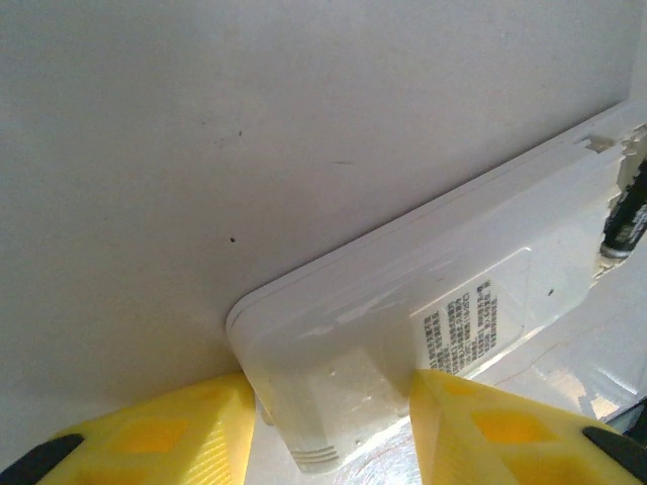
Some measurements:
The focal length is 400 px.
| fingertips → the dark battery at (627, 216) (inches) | 3.7 |
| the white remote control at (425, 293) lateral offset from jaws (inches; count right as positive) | +0.8 |
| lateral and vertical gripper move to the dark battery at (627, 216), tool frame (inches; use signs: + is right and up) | [+3.3, +1.2] |
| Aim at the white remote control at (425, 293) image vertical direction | up |
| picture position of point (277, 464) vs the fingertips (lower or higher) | lower |
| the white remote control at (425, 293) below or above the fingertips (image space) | above |
